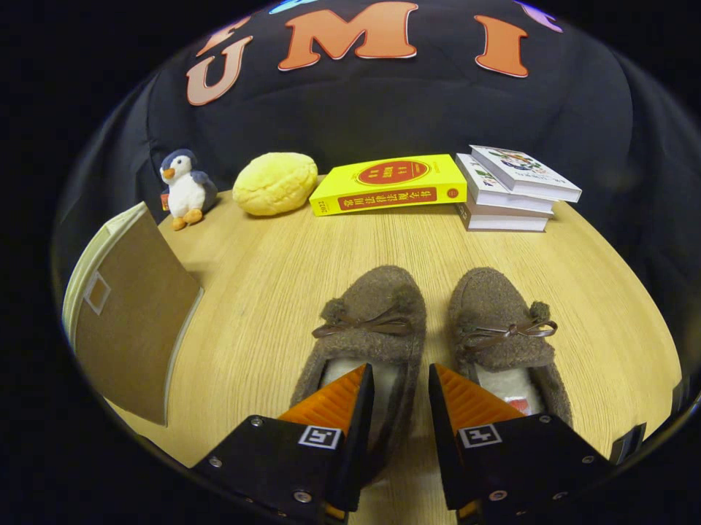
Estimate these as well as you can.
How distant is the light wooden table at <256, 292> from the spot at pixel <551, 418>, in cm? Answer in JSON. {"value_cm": 31.6}
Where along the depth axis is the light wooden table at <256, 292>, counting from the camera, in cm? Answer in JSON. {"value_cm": 29.4}
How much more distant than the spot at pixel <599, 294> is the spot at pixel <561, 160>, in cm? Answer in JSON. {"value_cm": 26.3}
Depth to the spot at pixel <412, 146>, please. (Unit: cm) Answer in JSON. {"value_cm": 54.6}
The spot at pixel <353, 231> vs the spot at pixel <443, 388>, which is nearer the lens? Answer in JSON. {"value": "spot at pixel <443, 388>"}
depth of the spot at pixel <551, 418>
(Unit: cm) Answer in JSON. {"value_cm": 4.6}
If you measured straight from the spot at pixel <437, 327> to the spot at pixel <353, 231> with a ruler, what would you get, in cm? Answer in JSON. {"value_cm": 21.4}
